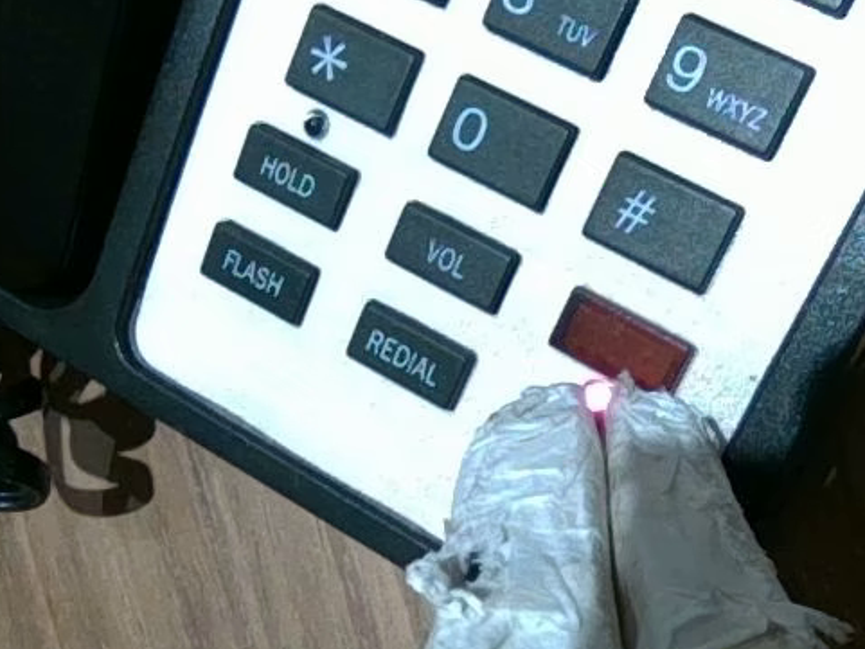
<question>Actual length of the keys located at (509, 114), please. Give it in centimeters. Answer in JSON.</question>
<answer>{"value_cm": 1.5}</answer>
